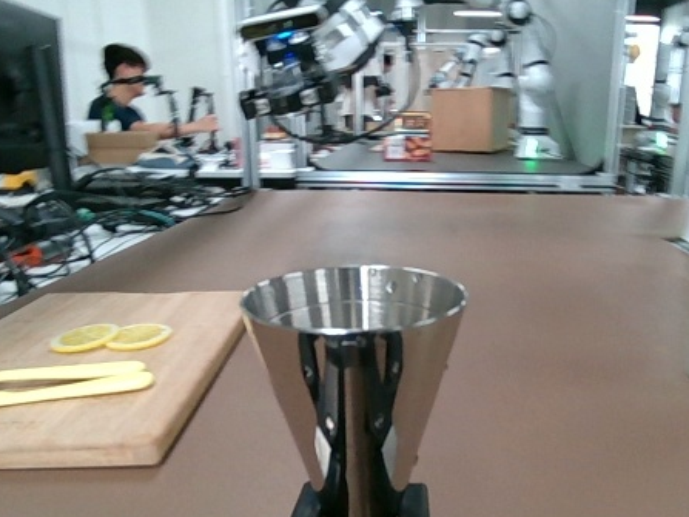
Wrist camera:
- What's the range from the camera to the steel jigger seen at [353, 364]?
- Approx. 10.3 cm
- What's the range from the camera to point [594, 290]?
- Approx. 75.3 cm
- What's the range from the camera to point [625, 226]?
- Approx. 118.6 cm
- What's the range from the camera to point [247, 280]?
- Approx. 82.8 cm
- What's the range from the camera to point [235, 485]?
- Approx. 36.8 cm
- What's the range from the camera to point [466, 357]?
- Approx. 55.3 cm
- Farther one, point [225, 278] or point [344, 511]?
- Point [225, 278]
- Give the 3D distance separating the steel jigger seen at [353, 364] and point [594, 290].
- Approx. 72.8 cm
